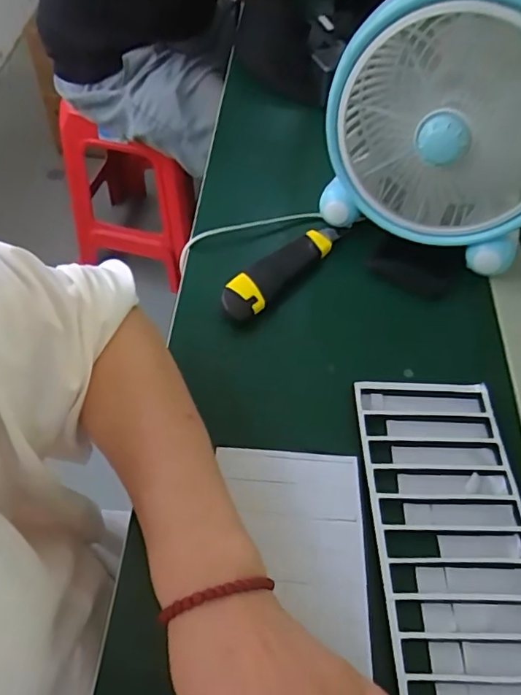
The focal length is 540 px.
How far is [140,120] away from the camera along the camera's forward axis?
3.494ft

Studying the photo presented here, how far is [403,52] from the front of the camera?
529 millimetres

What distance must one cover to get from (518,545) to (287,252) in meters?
0.324

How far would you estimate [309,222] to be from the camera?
22.95 inches

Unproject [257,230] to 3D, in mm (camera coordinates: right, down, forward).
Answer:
(-4, -121, 577)

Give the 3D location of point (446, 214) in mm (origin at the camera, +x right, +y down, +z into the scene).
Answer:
(195, -138, 582)

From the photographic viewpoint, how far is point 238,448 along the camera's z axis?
412 millimetres

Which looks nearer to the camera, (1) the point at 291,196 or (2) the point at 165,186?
(1) the point at 291,196

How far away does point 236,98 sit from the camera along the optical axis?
797 millimetres

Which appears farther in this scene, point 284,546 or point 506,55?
point 506,55

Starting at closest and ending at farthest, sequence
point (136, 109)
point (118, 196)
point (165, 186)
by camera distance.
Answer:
point (136, 109) < point (165, 186) < point (118, 196)

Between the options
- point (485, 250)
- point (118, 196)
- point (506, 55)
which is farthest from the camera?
point (118, 196)

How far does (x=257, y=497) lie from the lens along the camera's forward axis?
387 millimetres

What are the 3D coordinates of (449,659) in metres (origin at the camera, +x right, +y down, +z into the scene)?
(0.119, 0.196, 0.334)

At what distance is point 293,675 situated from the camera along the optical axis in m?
0.244

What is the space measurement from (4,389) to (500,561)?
0.336 m

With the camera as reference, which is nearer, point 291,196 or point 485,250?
point 485,250

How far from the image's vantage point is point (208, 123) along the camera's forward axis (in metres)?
1.061

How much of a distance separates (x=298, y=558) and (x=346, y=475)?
73 millimetres

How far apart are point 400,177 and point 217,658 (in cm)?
48.1

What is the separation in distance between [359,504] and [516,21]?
378 millimetres

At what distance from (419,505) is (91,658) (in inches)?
9.85

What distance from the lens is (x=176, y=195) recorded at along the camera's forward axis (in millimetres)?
1344
